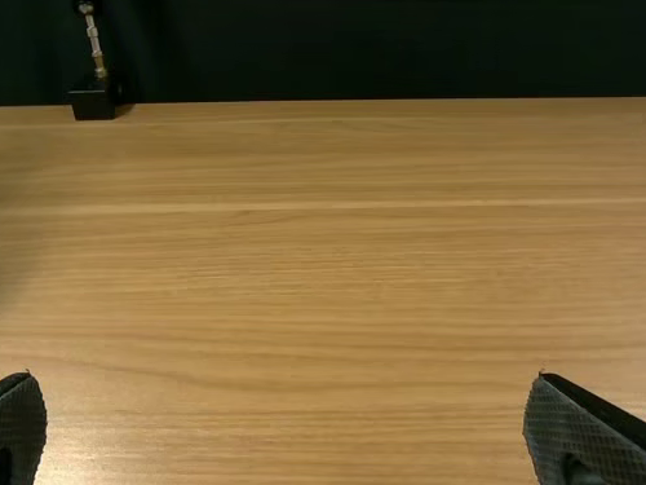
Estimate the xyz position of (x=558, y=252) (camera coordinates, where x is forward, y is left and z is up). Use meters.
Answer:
(0.378, -0.171, -0.007)

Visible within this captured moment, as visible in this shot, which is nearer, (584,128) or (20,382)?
(20,382)

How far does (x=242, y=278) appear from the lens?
34.5 cm

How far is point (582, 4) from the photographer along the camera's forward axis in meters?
0.638

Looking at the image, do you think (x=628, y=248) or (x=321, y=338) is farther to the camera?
(x=628, y=248)

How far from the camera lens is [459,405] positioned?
0.272 m

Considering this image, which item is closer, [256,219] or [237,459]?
[237,459]

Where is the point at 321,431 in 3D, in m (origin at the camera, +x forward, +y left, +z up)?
(0.256, 0.001, -0.094)

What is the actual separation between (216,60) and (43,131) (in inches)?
9.77

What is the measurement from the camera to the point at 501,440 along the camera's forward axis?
0.257 metres

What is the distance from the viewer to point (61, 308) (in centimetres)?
31.5

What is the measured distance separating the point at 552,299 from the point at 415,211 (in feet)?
0.406

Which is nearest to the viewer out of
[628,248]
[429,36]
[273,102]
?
[628,248]

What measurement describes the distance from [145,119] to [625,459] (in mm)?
563

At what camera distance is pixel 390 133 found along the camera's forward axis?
53.2 centimetres

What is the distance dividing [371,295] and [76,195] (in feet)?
0.893

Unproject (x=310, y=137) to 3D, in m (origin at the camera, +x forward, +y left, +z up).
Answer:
(0.520, 0.013, 0.110)

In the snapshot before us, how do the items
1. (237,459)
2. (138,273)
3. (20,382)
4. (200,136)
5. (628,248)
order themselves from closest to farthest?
(20,382) < (237,459) < (138,273) < (628,248) < (200,136)

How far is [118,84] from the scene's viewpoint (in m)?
0.575

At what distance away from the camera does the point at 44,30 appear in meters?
0.623

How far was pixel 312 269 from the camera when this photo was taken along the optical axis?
355mm

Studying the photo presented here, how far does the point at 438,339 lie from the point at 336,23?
0.479 m

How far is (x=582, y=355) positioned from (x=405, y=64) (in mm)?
481
